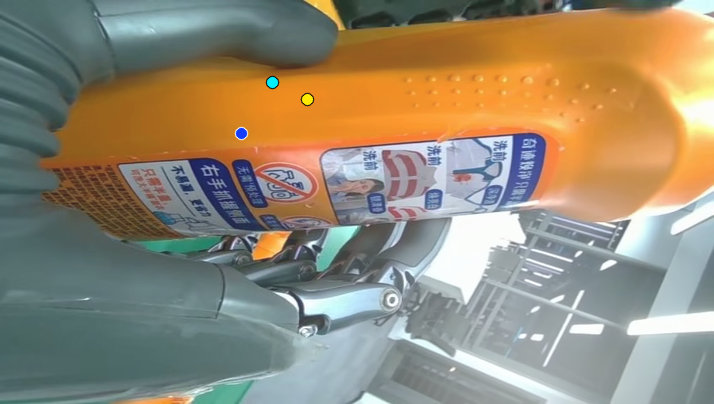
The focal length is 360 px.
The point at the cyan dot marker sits 10.8 centimetres from the camera.
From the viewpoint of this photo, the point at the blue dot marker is 11.2 centimetres away.
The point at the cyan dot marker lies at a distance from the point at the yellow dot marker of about 1.2 centimetres.
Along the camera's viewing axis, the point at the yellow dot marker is 10.9 centimetres out.
